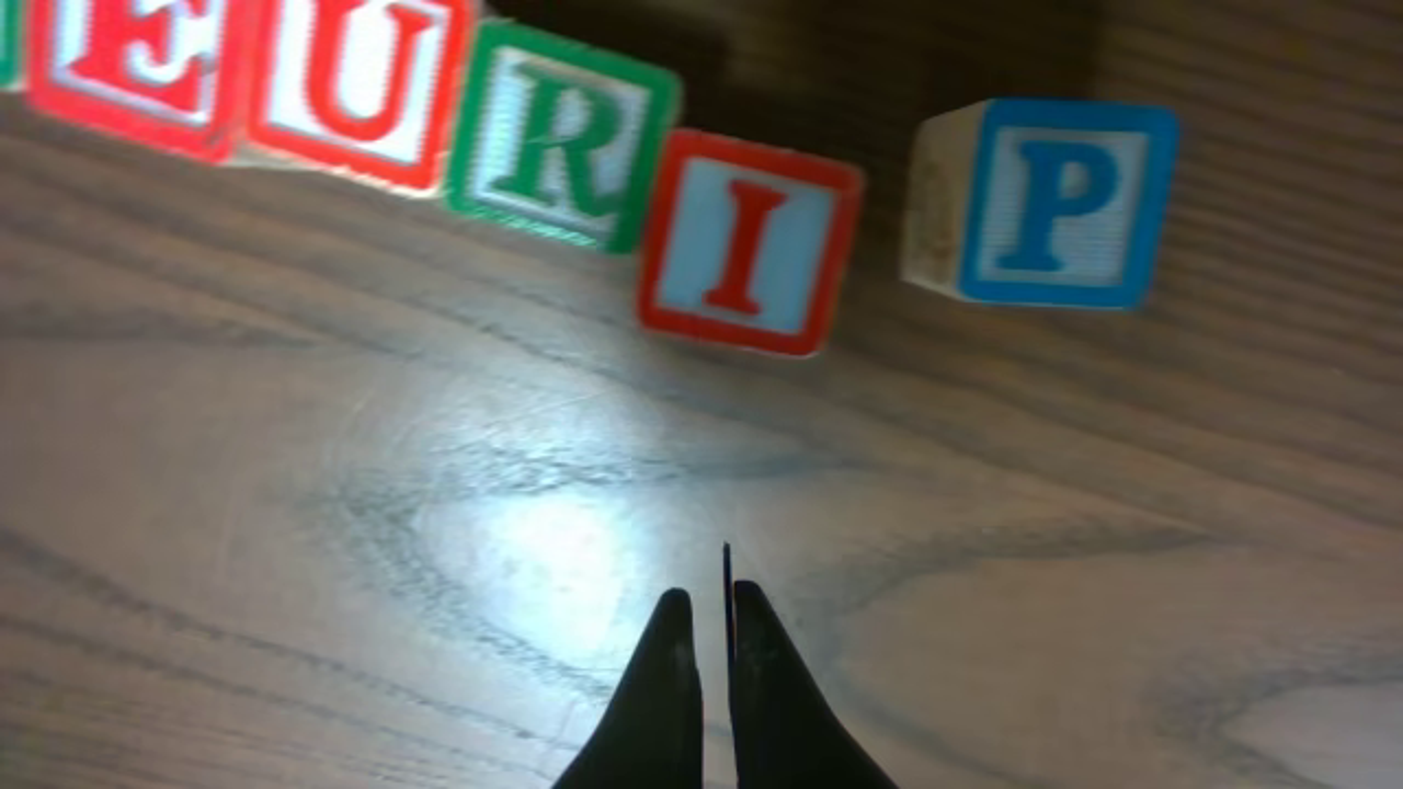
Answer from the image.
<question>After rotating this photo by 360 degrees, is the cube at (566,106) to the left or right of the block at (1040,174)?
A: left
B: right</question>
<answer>A</answer>
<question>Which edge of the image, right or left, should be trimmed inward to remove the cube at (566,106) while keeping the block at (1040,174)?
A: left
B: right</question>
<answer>A</answer>
